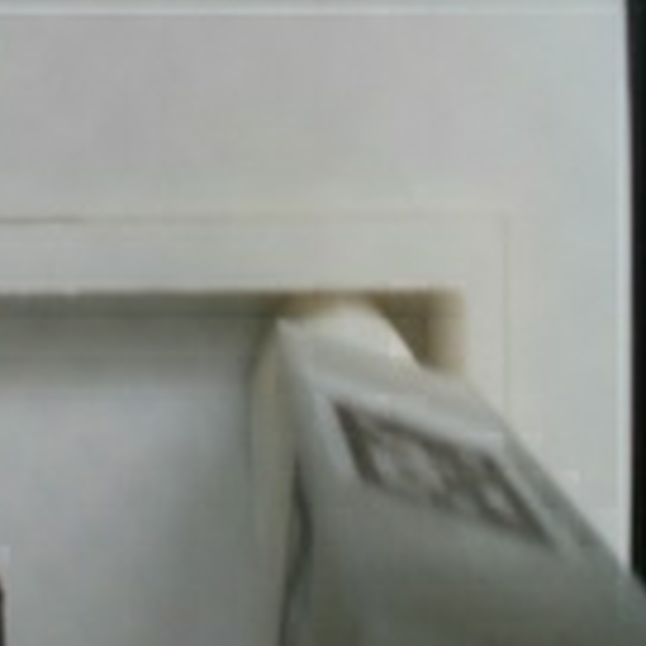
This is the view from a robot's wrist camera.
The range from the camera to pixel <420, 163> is 12.5 cm.
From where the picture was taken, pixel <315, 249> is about 12.5 cm away.
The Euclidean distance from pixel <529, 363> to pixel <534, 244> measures 1.1 cm.
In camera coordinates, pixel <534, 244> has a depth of 12.8 cm.
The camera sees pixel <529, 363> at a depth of 13.0 cm.
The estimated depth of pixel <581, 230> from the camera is 12.9 cm.
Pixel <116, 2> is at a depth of 11.7 cm.
